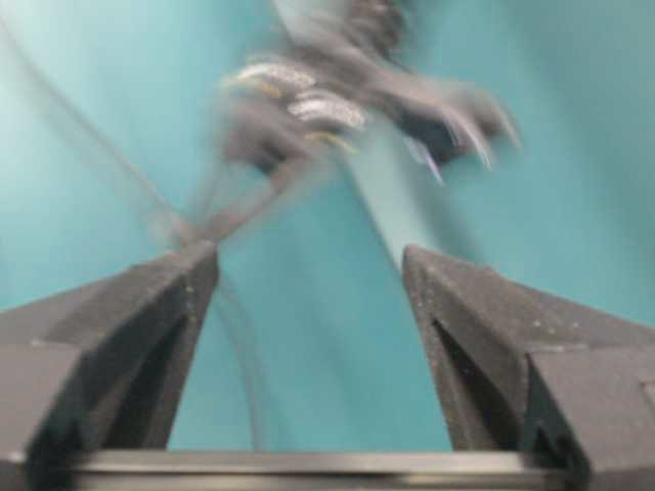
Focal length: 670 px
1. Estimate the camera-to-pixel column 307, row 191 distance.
Pixel column 307, row 191 sits 0.679 meters from the camera.
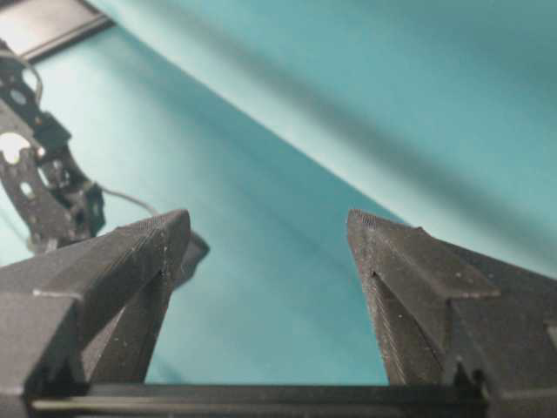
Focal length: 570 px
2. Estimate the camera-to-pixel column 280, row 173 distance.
Pixel column 280, row 173 sits 0.700 meters from the camera.
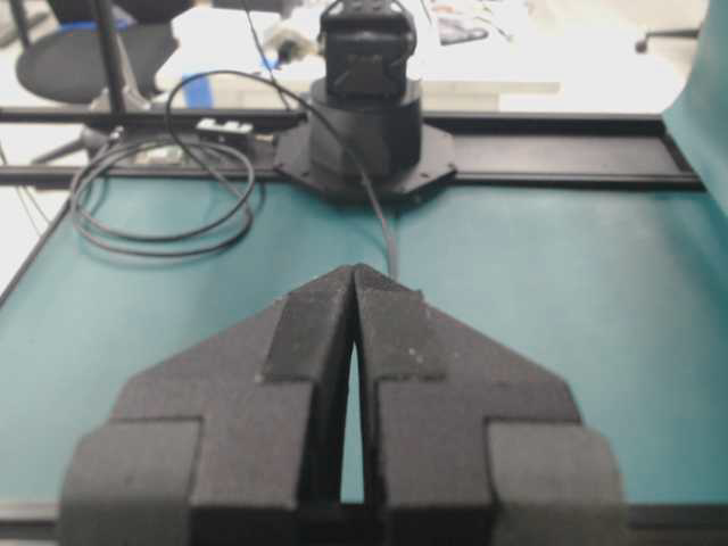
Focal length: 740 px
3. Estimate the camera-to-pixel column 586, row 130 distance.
Pixel column 586, row 130 sits 0.645 meters from the camera.
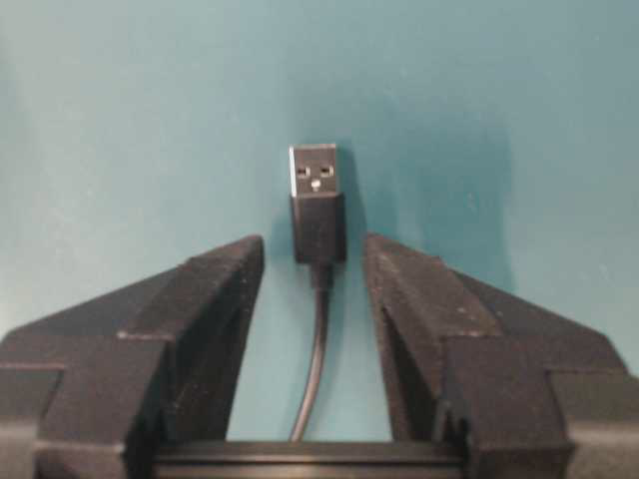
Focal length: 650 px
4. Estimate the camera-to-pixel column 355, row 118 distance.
Pixel column 355, row 118 sits 0.160 meters from the camera.
